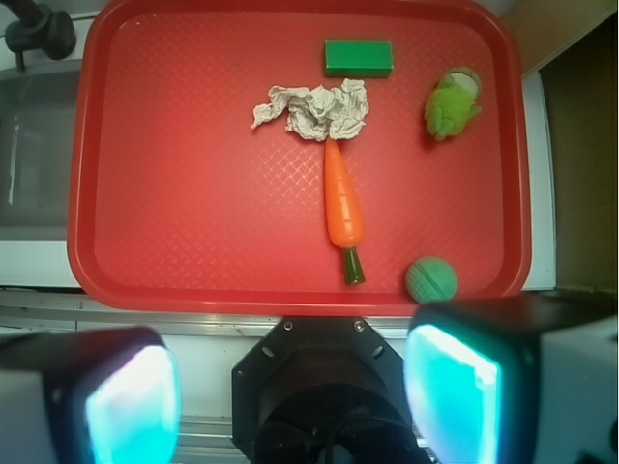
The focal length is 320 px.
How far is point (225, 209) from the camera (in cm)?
28.6
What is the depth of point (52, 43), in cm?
27.6
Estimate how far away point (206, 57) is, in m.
0.294
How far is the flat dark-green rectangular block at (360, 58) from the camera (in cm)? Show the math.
Actual size ≈ 6.2 cm
Edge pixels: (325, 58), (392, 58)
Size in the image = 392 − 325 = 67 px
Depth = focal length × actual size / size in the image = 320 × 6.2 / 67 = 29.6 cm
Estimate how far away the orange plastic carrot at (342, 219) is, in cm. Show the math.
Actual size ≈ 12.5 cm
Edge pixels: (333, 141), (351, 284)
Size in the image = √((351 − 333)² + (284 − 141)²) = 144 px
Depth = focal length × actual size / size in the image = 320 × 12.5 / 144 = 27.8 cm
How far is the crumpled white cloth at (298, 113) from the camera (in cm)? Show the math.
Actual size ≈ 10.2 cm
Edge pixels: (253, 118), (368, 107)
Size in the image = √((368 − 253)² + (118 − 107)²) = 116 px
Depth = focal length × actual size / size in the image = 320 × 10.2 / 116 = 28.1 cm
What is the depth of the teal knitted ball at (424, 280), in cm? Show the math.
Actual size ≈ 4.1 cm
Edge pixels: (405, 283), (457, 276)
Size in the image = √((457 − 405)² + (283 − 276)²) = 52 px
Depth = focal length × actual size / size in the image = 320 × 4.1 / 52 = 25.2 cm
